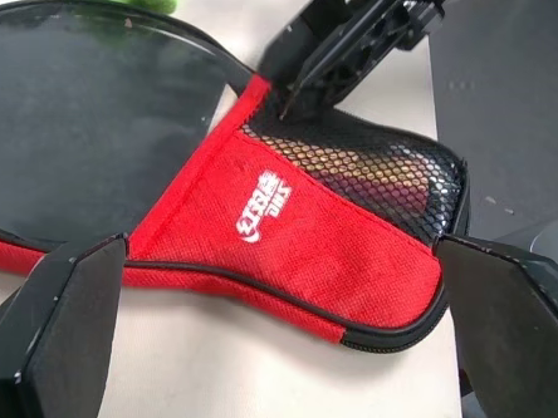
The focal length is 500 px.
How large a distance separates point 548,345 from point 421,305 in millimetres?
126

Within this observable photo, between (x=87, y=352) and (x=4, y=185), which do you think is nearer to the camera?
(x=87, y=352)

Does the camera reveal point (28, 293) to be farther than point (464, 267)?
No

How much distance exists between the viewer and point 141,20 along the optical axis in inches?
11.13

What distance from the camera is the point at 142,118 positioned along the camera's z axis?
233 millimetres

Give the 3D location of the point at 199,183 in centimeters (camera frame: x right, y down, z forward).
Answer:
(-3.5, -1.1, 21.2)

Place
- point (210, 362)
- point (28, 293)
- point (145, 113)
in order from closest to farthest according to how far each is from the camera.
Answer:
point (28, 293) → point (210, 362) → point (145, 113)

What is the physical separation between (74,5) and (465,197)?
238mm

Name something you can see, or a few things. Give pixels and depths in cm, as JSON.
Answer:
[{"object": "case", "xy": [218, 167], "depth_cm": 21.9}]

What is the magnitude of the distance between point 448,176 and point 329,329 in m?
0.096

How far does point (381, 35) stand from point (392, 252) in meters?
0.102

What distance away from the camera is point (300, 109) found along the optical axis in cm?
24.2

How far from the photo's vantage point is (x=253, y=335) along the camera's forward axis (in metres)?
0.194

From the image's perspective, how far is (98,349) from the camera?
0.082 meters

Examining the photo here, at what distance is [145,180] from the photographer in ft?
0.690

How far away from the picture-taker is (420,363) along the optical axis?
20.0 cm

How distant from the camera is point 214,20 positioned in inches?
12.98

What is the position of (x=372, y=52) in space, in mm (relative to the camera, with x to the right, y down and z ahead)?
(44, -74, 237)
